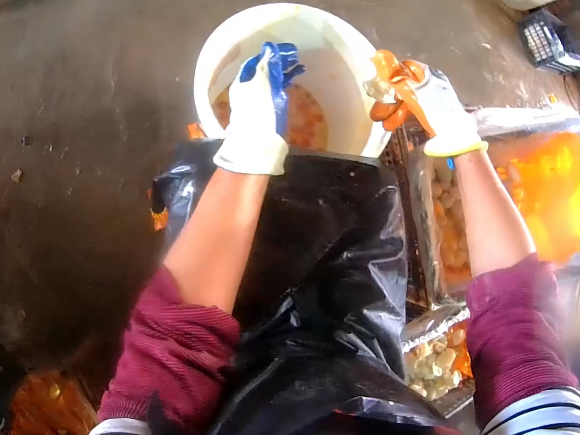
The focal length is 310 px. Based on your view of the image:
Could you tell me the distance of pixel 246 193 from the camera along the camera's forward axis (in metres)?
0.289

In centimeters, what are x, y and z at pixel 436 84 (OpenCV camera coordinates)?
(16.1, -15.0, 30.0)

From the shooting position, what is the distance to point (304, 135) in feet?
2.399

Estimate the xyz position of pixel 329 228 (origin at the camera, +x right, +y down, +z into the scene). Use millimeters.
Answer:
(43, 11, 341)

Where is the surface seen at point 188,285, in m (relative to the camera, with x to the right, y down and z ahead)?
(-0.087, 0.057, 0.253)

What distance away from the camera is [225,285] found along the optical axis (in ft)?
0.896

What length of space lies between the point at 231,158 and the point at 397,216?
0.687ft

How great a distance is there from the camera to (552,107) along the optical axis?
1.250 m

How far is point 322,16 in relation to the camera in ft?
1.516

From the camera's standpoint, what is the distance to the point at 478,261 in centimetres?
29.8

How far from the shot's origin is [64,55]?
641 millimetres

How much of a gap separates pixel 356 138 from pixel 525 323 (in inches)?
22.61

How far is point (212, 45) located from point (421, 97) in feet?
1.016

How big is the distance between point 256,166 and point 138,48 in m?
0.680

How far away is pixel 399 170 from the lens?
25.30 inches

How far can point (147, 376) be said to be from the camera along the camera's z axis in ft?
0.602

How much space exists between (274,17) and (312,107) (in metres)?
0.295

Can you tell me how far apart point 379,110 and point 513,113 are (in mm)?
391
